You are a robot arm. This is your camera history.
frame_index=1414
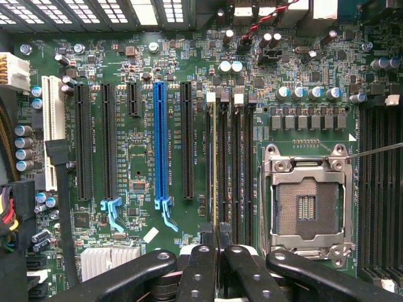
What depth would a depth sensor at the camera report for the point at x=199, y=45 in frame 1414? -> Estimated at 197 mm.
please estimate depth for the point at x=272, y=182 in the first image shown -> The point at x=272, y=182 in the first image shown sits about 196 mm away.
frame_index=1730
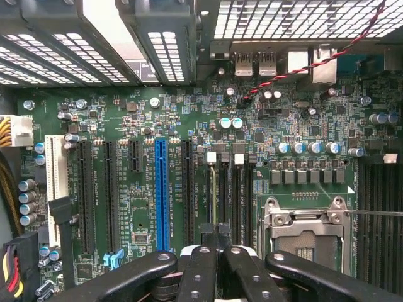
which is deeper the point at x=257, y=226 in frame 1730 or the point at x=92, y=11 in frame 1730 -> The point at x=257, y=226 in frame 1730 lies farther out.
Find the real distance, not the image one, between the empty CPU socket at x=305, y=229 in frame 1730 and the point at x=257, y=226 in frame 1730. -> About 38 mm.
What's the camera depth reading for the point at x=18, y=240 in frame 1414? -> I'd say 179 mm.
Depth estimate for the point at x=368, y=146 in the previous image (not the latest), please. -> The point at x=368, y=146 in the previous image (not the latest) sits about 201 mm away.
